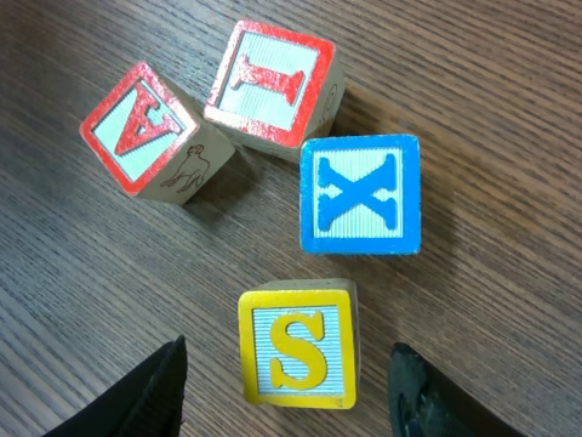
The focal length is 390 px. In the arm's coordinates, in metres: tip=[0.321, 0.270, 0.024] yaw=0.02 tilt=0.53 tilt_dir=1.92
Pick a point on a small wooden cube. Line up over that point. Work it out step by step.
Small wooden cube: pixel (300, 352)
Going straight down, the gripper lands at: (291, 355)
Offset right in the image ~ 0.002 m
Offset up in the image ~ 0.001 m
Image right, in the arm's axes = (cos(yaw), sin(yaw)) = (cos(0.02), sin(0.02)) = (1.000, 0.020)
Image up, in the arm's axes = (-sin(yaw), cos(yaw)) = (-0.020, 1.000)
Move = offset right * image right + offset up * image up = 0.002 * (1.000, 0.020) + 0.001 * (-0.020, 1.000) = (0.002, 0.001) m
Target = tip + move = (0.321, 0.270) + (0.002, 0.001) = (0.323, 0.271) m
Length of the move = sqrt(0.002**2 + 0.001**2) = 0.002 m
Lined up already (within 0.02 m)? 0.002 < 0.02, so yes
